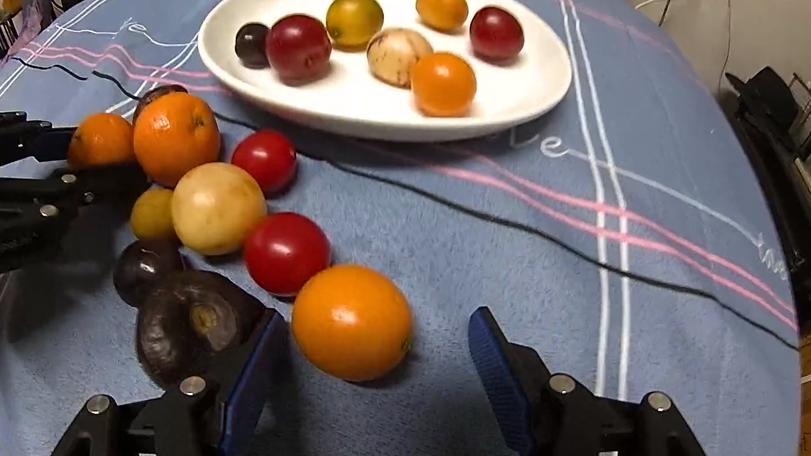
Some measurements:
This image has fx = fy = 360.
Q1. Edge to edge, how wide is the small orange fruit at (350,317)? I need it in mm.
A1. 38 mm.

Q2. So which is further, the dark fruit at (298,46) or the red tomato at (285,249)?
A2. The dark fruit.

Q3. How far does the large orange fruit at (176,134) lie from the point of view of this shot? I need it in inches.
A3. 5.3 in.

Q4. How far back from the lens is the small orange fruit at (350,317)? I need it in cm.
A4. 9.9 cm.

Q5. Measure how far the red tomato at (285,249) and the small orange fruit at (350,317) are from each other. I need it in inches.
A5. 1.4 in.

